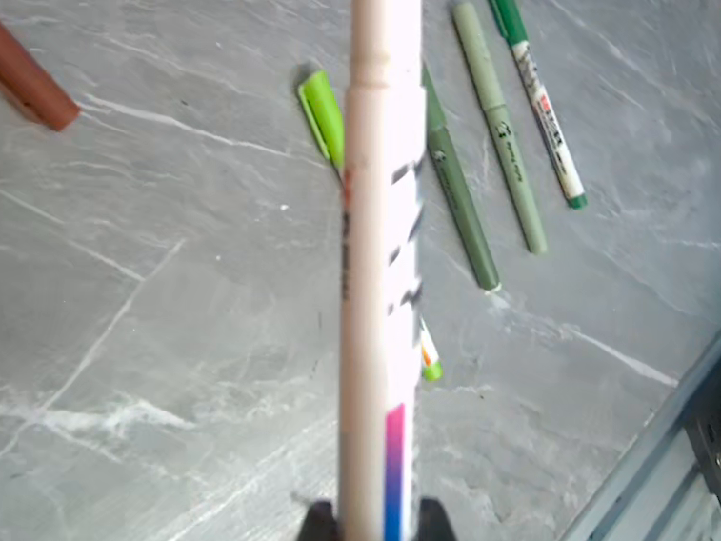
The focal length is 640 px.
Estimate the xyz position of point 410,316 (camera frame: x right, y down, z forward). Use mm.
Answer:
(6, 5, 80)

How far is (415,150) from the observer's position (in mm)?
78

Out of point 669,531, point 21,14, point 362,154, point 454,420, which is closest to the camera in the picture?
point 362,154

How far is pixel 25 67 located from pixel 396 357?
0.621ft

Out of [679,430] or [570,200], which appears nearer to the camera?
[570,200]

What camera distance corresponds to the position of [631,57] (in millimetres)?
453

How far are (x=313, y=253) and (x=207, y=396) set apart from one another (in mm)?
69

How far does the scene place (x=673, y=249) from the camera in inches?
17.71

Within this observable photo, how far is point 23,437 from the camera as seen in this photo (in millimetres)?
212

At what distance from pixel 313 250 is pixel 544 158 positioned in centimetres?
17.3

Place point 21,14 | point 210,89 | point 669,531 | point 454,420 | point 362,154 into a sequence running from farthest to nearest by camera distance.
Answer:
1. point 669,531
2. point 454,420
3. point 210,89
4. point 21,14
5. point 362,154

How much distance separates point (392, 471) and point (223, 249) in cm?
18.4

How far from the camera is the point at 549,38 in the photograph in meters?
0.40

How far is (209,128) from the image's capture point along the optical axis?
0.26 meters

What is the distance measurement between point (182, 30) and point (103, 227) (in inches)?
3.23

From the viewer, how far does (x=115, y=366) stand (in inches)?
9.03

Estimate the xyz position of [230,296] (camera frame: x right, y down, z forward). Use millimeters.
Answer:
(-51, 8, 255)

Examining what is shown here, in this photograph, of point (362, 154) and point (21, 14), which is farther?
point (21, 14)

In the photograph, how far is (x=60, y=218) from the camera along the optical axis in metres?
0.22

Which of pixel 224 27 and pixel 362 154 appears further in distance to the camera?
pixel 224 27

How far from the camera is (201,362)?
0.808ft

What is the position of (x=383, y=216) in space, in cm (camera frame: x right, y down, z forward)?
(0.3, -0.6, 7.7)
